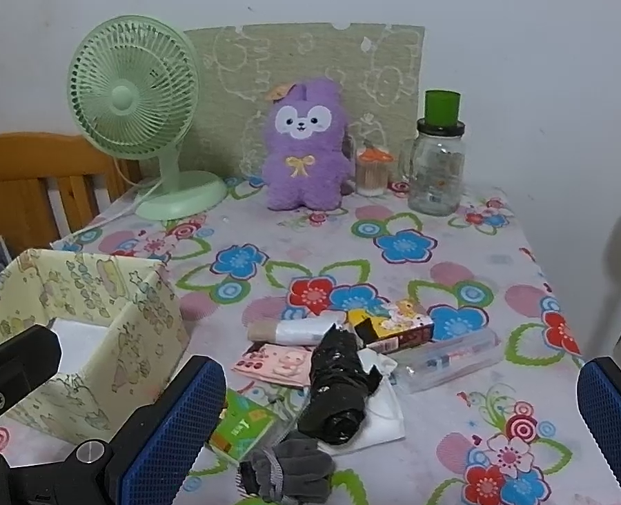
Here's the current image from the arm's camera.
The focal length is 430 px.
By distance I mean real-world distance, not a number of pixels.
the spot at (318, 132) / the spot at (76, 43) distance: 23.0 in
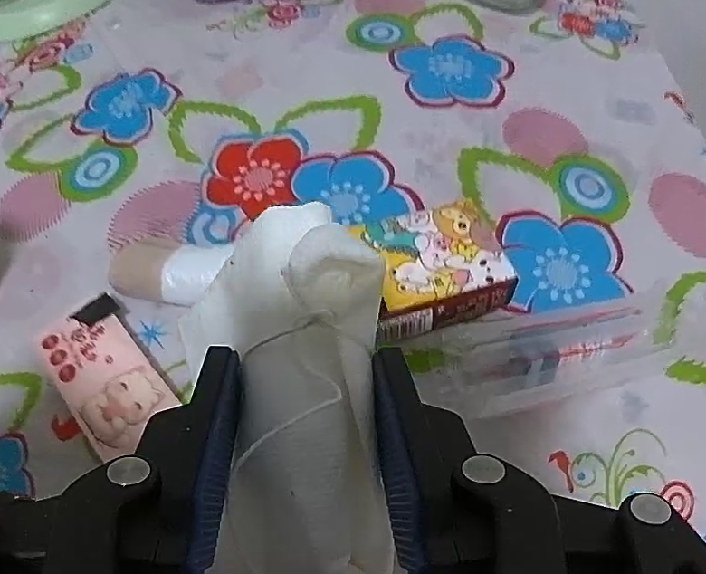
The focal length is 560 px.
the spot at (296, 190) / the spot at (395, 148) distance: 2.5 in
